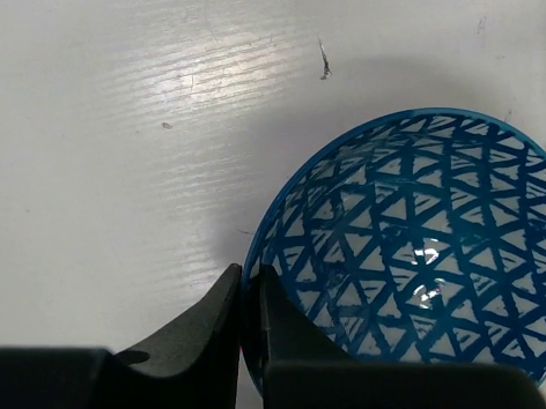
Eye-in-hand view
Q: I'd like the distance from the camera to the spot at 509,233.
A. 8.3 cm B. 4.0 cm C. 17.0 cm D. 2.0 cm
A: C
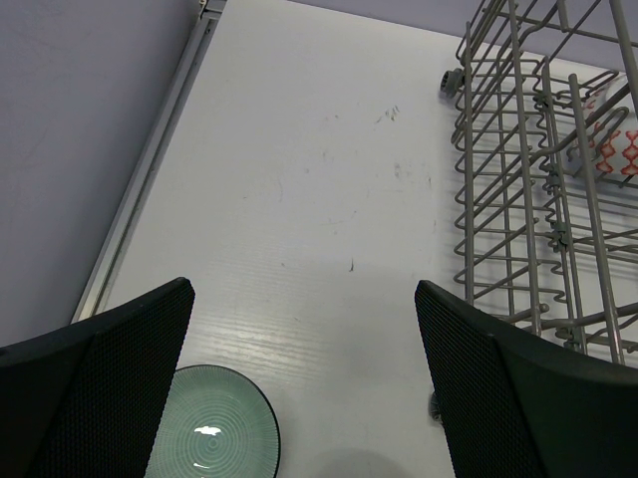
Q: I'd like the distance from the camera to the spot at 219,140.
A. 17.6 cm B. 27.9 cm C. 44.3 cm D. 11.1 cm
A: C
